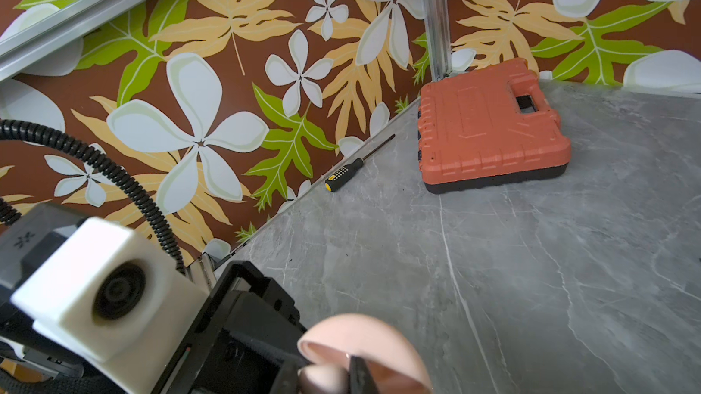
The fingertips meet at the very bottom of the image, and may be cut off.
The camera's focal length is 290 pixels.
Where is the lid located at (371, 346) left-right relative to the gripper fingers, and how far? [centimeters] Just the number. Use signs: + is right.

1.8

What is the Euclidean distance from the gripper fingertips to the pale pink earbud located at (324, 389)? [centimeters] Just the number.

1.0

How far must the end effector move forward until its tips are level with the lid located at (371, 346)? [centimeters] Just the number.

0.7

